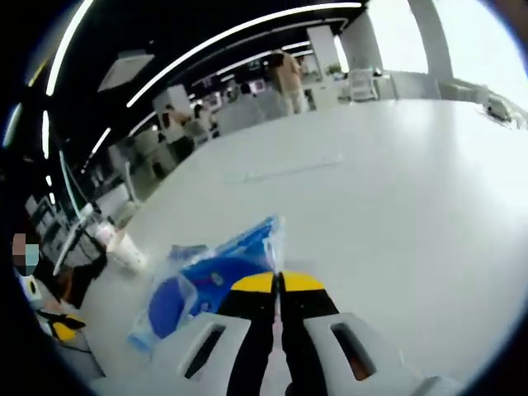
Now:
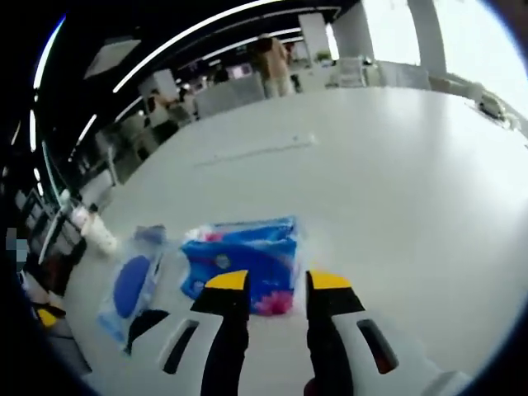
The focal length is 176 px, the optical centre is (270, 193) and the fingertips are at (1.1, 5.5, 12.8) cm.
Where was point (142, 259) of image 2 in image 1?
[182, 279]
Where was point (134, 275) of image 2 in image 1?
[174, 295]
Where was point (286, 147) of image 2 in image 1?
[315, 167]
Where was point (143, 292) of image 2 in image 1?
[185, 313]
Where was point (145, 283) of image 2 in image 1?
[187, 305]
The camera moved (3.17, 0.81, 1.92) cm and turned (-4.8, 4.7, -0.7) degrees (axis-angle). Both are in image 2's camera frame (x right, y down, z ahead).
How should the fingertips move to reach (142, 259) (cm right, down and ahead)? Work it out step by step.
Match in image 1: (182, 279)
Lens distortion: too large to triangulate
Depth by eye ≈ 20.1 cm
Right of the camera ≈ -19.7 cm
Down from the camera ≈ 10.1 cm
From the fingertips = (right, down, depth) - fingertips = (-19.7, 10.1, 20.1) - (1.1, 5.5, 12.8) = (-20.8, 4.6, 7.3) cm
Would the fingertips close on that exact spot? no
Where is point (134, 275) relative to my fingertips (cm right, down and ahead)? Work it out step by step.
Match in image 1: (174, 295)
Lens distortion: too large to triangulate
Depth by eye ≈ 18.0 cm
Right of the camera ≈ -20.2 cm
Down from the camera ≈ 12.1 cm
From the fingertips = (right, down, depth) - fingertips = (-20.2, 12.1, 18.0) - (1.1, 5.5, 12.8) = (-21.3, 6.6, 5.2) cm
Would the fingertips close on that exact spot? no
